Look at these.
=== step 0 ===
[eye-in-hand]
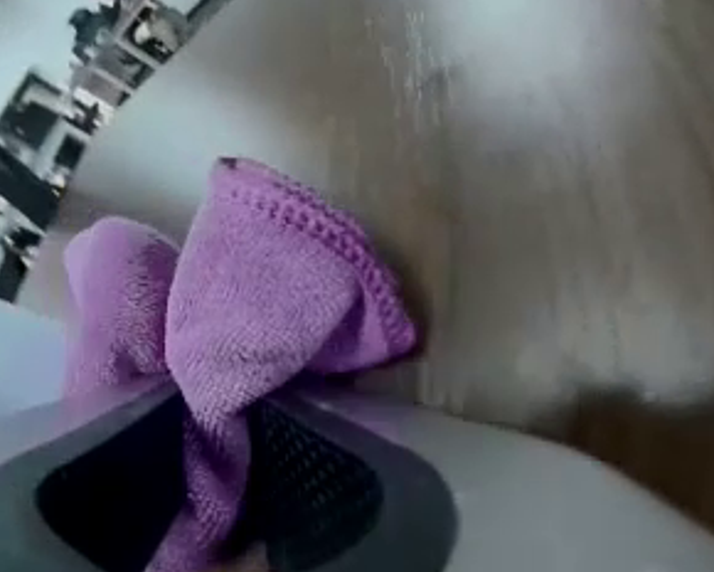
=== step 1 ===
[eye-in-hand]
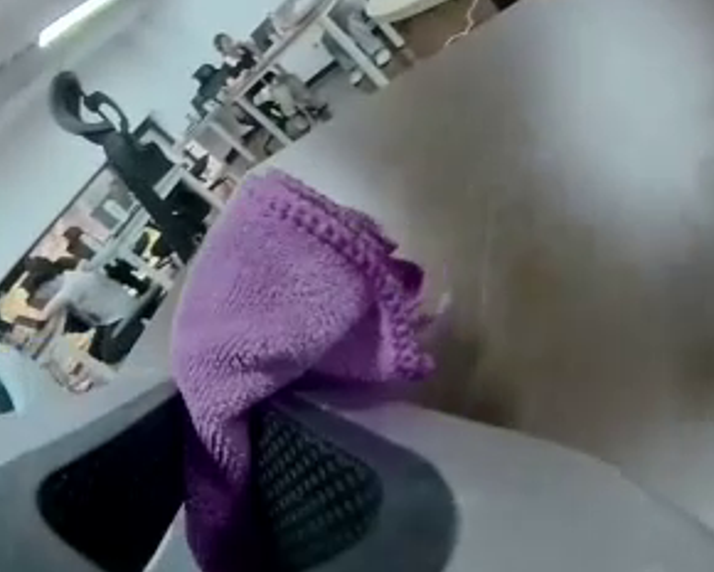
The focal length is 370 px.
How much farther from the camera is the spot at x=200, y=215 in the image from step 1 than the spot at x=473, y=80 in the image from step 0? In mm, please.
2377 mm
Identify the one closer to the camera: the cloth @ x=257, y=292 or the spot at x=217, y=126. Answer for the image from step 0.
The cloth @ x=257, y=292
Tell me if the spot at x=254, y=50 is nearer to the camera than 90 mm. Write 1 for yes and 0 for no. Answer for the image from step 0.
0
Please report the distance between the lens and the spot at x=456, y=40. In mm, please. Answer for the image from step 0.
124 mm
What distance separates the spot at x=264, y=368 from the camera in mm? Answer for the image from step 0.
84 mm
